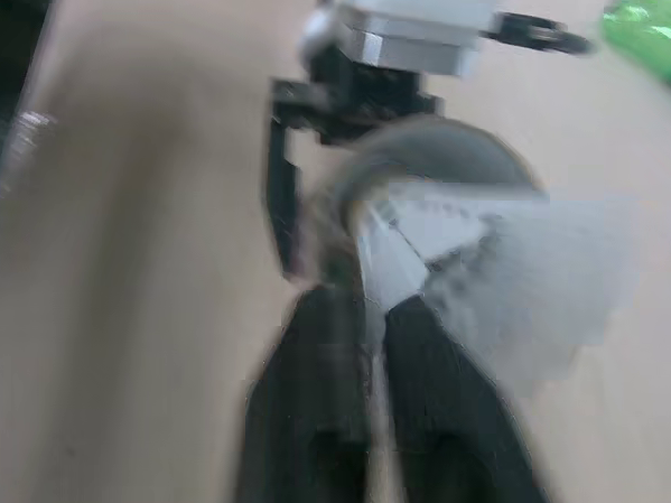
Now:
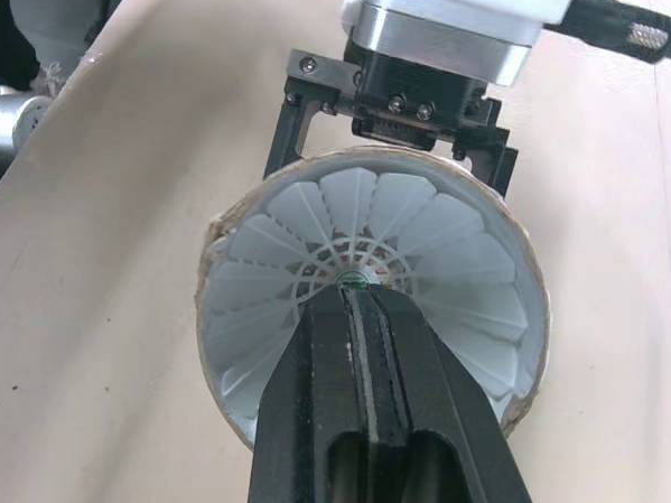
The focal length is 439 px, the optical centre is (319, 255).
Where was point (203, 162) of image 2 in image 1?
[171, 198]
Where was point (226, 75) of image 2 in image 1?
[164, 115]
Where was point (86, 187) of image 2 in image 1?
[67, 243]
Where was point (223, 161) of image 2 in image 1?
[189, 193]
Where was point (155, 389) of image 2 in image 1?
[200, 408]
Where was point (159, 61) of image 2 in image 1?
[96, 112]
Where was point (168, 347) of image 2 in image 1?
[199, 368]
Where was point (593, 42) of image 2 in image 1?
[504, 43]
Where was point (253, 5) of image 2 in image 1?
[166, 47]
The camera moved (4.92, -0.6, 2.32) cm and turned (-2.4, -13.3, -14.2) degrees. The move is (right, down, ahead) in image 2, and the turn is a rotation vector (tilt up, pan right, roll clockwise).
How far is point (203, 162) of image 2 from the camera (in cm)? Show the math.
Same point in image 1: (171, 198)
Lens distortion: small
Corrected for the turn = (171, 198) rotated by (2.4, 13.3, 14.2) degrees = (296, 161)
Parallax in x = 296 − 203 = 93 px
Pixels from centre = 296 − 319 = -23 px
Depth = (focal length × move right − pixels from centre × move ahead) ÷ parallax = (439 × 4.92 − (-23) × 2.32) ÷ 93 = (2159.88 − (-53.36)) ÷ 93 = 2213.24 ÷ 93 = 23.8 cm
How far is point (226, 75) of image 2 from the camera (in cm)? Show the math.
Same point in image 1: (164, 115)
Lens distortion: small
Corrected for the turn = (164, 115) rotated by (2.4, 13.3, 14.2) degrees = (309, 80)
Parallax in x = 309 − 226 = 83 px
Pixels from centre = 309 − 319 = -10 px
Depth = (focal length × move right − pixels from centre × move ahead) ÷ parallax = (439 × 4.92 − (-10) × 2.32) ÷ 83 = (2159.88 − (-23.2)) ÷ 83 = 2183.08 ÷ 83 = 26.3 cm
